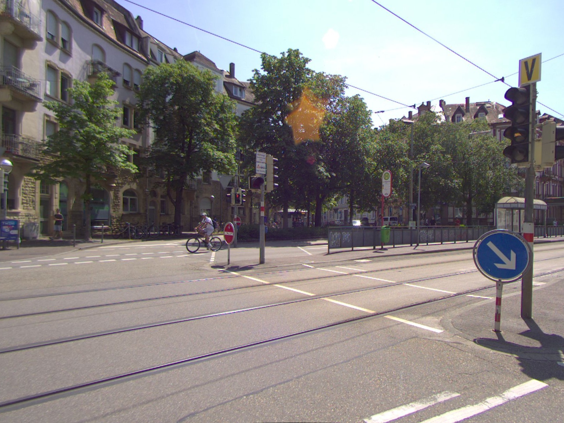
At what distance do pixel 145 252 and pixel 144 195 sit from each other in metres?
19.7

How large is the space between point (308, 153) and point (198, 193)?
19.5m

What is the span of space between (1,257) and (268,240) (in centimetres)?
1223

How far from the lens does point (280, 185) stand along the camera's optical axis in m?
26.1

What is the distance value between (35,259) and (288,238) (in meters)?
13.4

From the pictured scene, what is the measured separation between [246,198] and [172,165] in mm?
13996

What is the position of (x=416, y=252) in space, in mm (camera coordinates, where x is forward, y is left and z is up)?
(14144, -5589, -1616)

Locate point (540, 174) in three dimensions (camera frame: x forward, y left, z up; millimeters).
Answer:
(53733, -41312, 5697)

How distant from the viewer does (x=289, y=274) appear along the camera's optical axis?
28.7 ft

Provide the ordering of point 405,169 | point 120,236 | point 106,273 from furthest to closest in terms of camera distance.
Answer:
point 405,169
point 120,236
point 106,273

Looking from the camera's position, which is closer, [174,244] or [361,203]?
[174,244]

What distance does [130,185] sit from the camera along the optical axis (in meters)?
31.1

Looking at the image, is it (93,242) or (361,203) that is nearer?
(93,242)

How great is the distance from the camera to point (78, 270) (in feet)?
31.4

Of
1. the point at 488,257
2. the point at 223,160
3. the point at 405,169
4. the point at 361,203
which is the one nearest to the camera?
the point at 488,257

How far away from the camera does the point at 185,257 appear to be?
12491mm

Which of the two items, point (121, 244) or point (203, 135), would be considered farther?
point (203, 135)

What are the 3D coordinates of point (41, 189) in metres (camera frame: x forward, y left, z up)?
(23.35, 15.61, 1.36)

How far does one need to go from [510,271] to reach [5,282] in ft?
31.6

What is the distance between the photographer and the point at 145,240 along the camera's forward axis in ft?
68.4

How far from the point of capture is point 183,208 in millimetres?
37763

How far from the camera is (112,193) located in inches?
1148

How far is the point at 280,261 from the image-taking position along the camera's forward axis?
10657 millimetres
